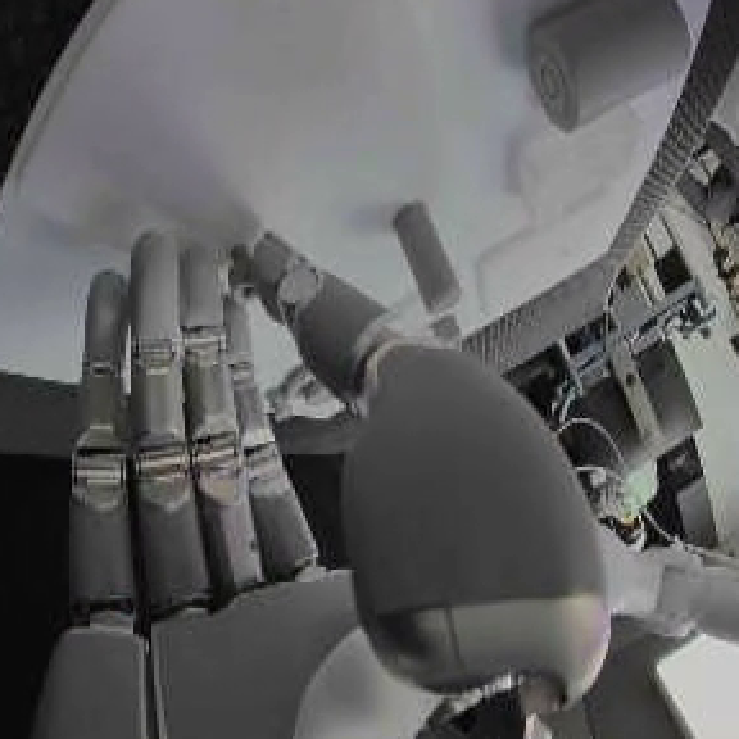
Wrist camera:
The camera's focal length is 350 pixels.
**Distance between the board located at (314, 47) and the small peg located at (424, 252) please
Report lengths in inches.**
2.9

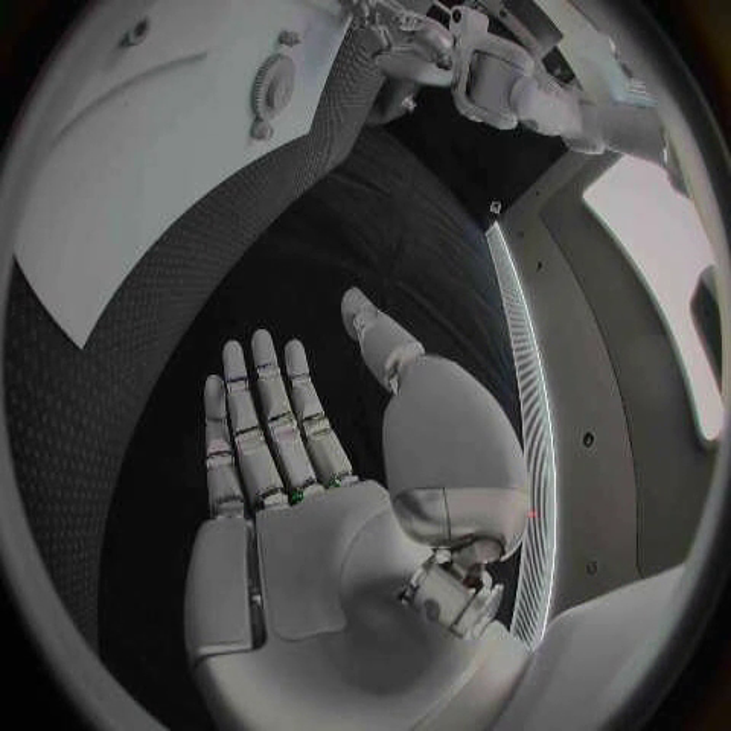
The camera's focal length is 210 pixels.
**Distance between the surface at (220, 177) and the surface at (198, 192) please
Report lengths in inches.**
1.2

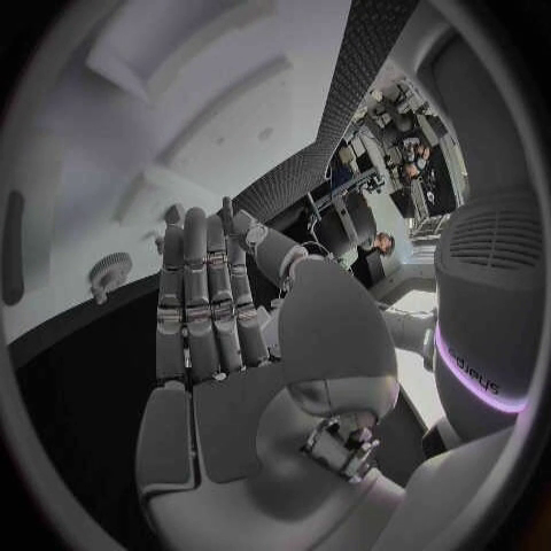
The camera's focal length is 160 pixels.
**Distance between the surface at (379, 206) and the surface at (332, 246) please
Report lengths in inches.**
87.7

